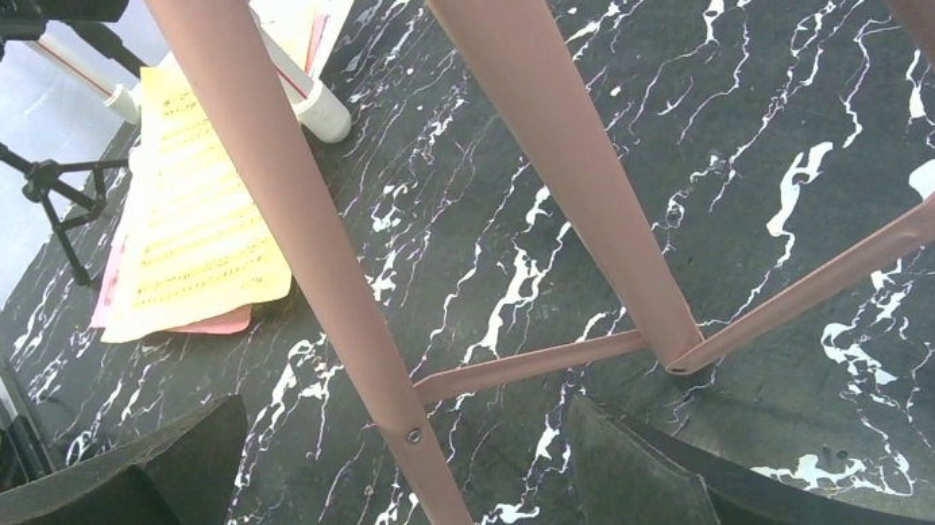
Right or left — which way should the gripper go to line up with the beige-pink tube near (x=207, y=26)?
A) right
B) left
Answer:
B)
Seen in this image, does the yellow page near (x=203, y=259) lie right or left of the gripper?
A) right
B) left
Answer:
B)
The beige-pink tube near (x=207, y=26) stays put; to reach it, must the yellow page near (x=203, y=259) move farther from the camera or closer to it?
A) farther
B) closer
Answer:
B)
